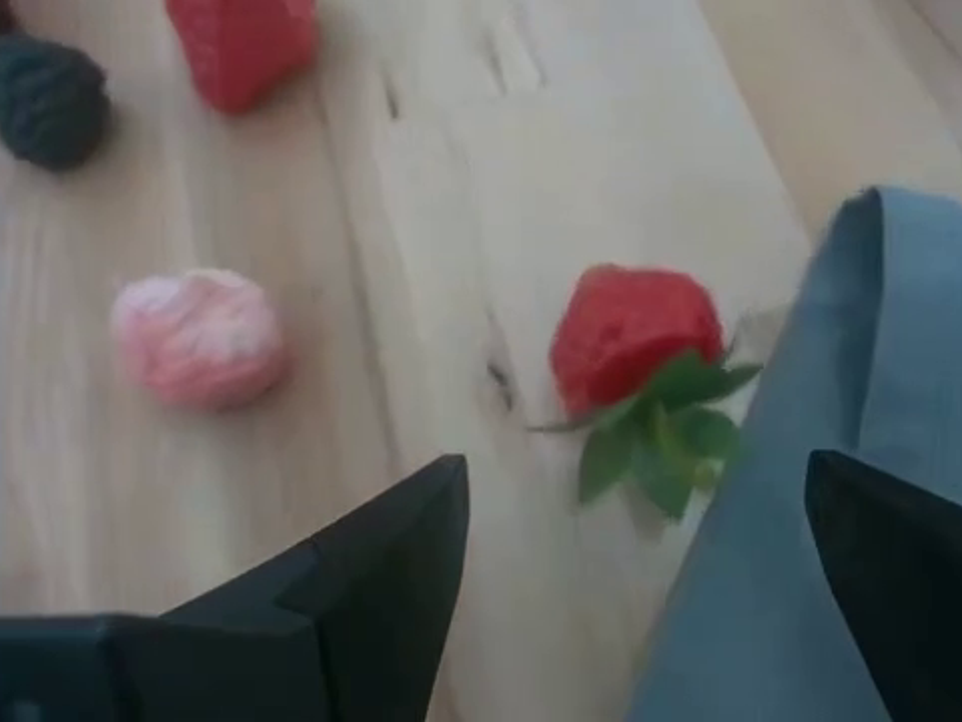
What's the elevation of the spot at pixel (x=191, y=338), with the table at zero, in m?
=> 0.02
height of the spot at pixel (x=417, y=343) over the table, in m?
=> 0.00
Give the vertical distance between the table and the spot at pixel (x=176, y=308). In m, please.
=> 0.02
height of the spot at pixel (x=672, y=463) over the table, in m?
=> 0.02
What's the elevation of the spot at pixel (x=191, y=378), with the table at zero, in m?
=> 0.02
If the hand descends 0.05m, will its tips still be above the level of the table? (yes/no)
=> no
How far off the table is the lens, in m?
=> 0.13
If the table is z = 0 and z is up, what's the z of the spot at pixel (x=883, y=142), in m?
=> 0.00
